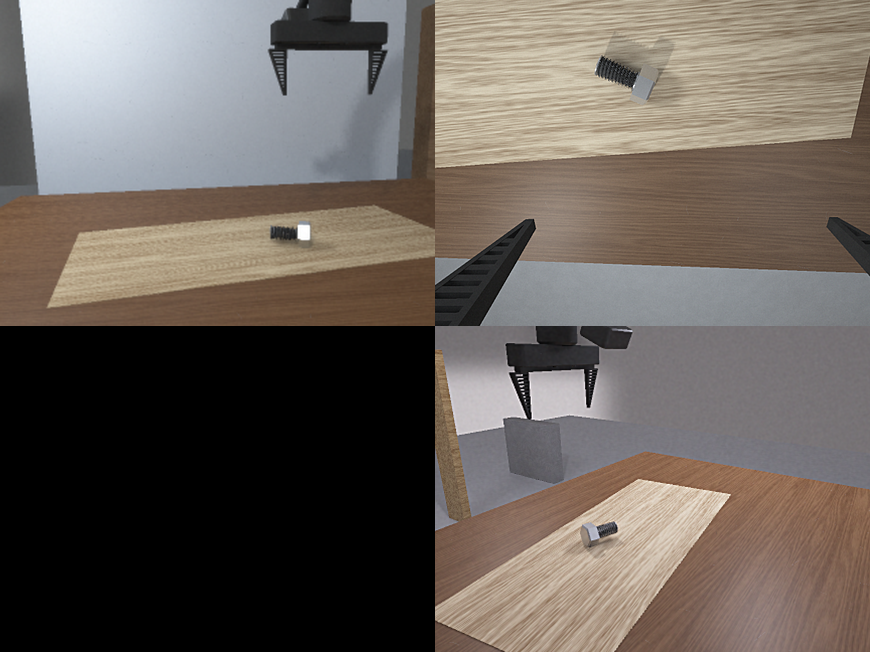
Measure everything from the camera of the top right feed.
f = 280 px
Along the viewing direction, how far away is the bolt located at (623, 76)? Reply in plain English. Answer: 24.9cm from the camera.
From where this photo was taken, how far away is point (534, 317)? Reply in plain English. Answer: The camera is 160.1cm from point (534, 317).
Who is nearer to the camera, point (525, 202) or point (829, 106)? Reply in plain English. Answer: Point (829, 106) sits closer.
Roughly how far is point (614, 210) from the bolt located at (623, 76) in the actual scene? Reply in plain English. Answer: Around 16.4cm.
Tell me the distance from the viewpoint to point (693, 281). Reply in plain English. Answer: It's 147.3cm away.
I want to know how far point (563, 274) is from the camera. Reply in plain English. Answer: Estimated at 145.9cm.
